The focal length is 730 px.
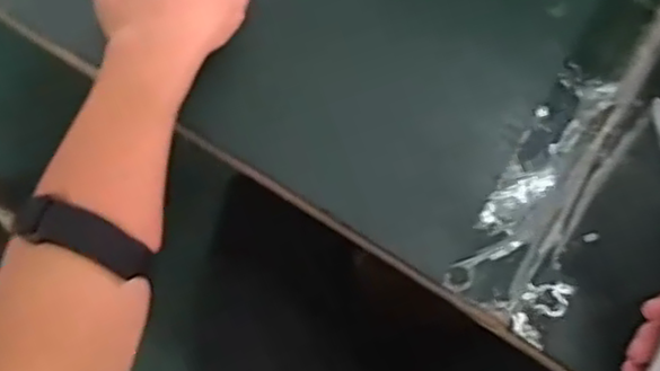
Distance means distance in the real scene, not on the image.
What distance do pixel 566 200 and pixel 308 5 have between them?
326 mm

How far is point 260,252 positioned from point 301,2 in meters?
0.24

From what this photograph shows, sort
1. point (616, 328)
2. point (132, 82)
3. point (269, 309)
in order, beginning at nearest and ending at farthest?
point (132, 82) < point (616, 328) < point (269, 309)

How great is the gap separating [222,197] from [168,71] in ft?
0.93

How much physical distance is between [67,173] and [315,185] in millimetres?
388

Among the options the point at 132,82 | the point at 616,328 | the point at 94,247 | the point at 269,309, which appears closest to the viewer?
the point at 94,247

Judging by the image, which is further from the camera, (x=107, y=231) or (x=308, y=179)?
(x=308, y=179)

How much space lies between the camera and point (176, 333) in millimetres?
678

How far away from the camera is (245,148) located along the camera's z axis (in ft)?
2.47

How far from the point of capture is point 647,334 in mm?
456

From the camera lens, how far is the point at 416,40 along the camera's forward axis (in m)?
0.69

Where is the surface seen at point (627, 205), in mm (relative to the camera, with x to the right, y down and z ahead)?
(201, 13, 510)

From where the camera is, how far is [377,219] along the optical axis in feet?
2.47

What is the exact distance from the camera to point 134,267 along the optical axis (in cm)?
39.0

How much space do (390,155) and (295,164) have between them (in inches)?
3.89

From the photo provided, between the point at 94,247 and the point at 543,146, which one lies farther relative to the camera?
the point at 543,146

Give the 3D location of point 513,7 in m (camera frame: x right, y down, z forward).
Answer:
(0.158, -0.154, 0.629)

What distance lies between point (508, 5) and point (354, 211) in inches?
10.08

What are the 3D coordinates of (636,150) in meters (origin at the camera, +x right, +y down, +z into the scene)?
(0.212, -0.025, 0.520)

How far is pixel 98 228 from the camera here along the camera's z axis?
1.238 feet

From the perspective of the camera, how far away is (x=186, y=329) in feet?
2.23

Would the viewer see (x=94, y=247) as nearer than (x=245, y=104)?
Yes

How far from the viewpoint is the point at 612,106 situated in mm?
535
